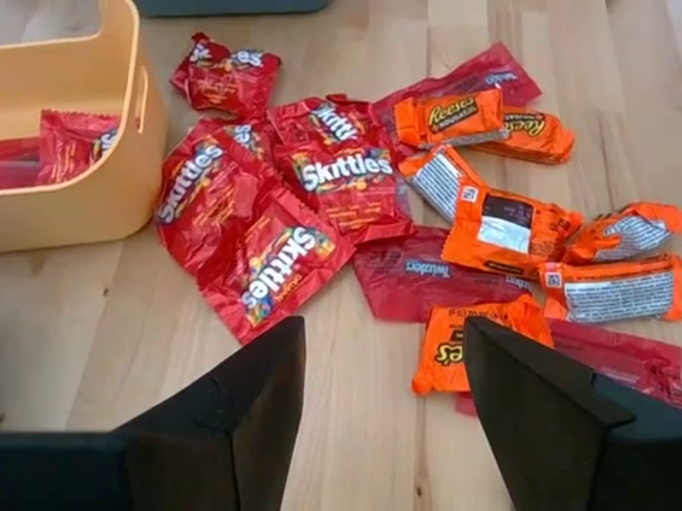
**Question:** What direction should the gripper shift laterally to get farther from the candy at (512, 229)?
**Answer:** left

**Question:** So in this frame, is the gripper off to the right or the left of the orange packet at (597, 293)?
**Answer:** left

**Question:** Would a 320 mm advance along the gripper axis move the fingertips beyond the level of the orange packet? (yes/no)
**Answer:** yes

